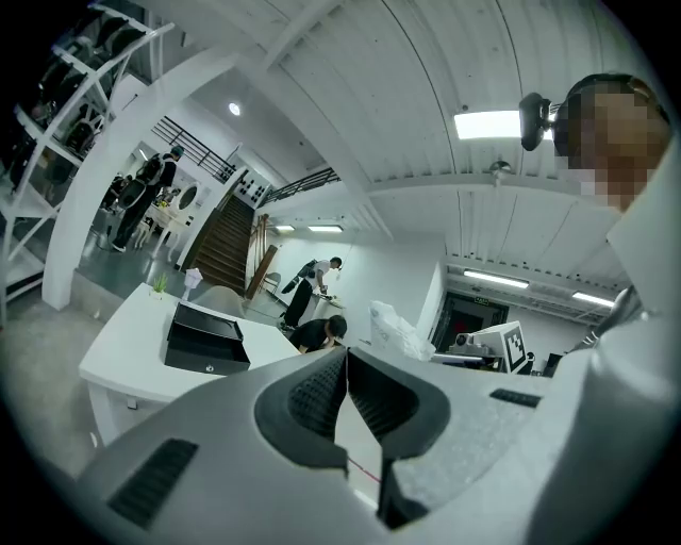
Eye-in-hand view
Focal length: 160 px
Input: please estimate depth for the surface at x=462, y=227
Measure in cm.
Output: 209 centimeters
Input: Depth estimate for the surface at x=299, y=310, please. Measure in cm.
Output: 274 centimeters
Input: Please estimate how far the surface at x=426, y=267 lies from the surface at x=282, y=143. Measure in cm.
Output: 574 centimeters
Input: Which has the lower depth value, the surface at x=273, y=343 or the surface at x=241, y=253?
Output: the surface at x=273, y=343
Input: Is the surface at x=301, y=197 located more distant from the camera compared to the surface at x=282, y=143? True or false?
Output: false
